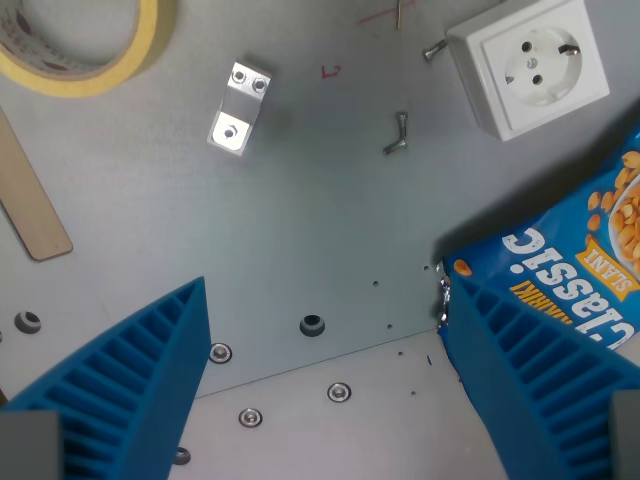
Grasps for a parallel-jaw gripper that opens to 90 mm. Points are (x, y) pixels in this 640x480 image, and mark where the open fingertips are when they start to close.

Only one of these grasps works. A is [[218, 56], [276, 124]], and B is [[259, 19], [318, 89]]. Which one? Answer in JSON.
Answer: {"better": "A", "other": "misses"}

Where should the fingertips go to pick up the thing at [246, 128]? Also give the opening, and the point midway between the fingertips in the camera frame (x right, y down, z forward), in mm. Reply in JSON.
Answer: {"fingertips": [[205, 90], [275, 121]], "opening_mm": 44, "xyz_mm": [-49, -83, 361]}

